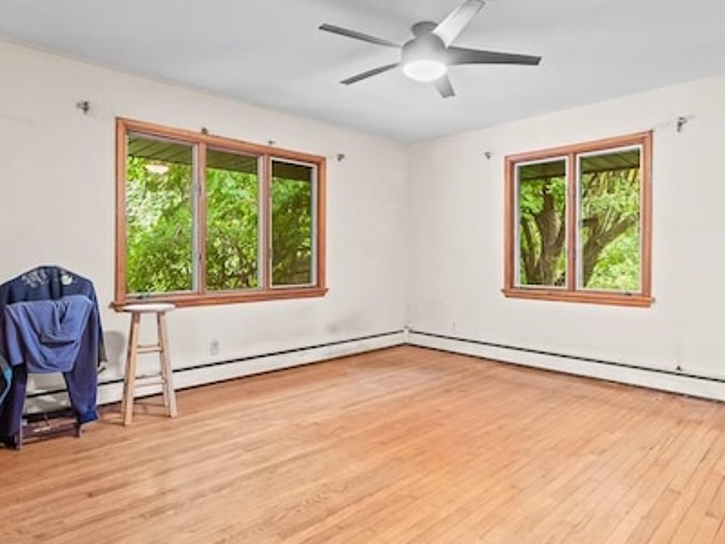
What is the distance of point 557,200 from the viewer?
490 centimetres

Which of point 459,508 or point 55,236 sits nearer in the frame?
point 459,508

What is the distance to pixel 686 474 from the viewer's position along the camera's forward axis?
261 cm

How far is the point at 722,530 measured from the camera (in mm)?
2084

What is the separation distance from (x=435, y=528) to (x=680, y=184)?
11.3 ft

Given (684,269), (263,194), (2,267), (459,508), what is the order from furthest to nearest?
(263,194) → (684,269) → (2,267) → (459,508)

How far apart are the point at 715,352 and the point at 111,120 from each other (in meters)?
4.97

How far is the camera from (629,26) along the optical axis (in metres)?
2.95

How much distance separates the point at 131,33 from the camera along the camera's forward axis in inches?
126

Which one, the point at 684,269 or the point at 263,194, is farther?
the point at 263,194

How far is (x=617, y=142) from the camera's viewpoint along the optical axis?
170 inches

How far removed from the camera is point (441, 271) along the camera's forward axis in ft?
19.2

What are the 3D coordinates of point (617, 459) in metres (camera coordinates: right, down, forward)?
(1.42, 1.04, 2.80)

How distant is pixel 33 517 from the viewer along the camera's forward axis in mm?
2231

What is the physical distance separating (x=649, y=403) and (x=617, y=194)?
1.84 meters

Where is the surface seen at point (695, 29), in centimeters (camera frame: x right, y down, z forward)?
(206, -150, 299)

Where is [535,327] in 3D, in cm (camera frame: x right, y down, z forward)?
(174, 54, 498)

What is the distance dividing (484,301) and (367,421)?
246 cm

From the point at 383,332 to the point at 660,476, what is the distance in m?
3.68

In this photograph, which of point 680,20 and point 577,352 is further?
point 577,352

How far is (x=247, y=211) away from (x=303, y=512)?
10.4ft

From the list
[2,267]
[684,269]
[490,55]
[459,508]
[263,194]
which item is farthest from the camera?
[263,194]

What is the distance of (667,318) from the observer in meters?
4.09
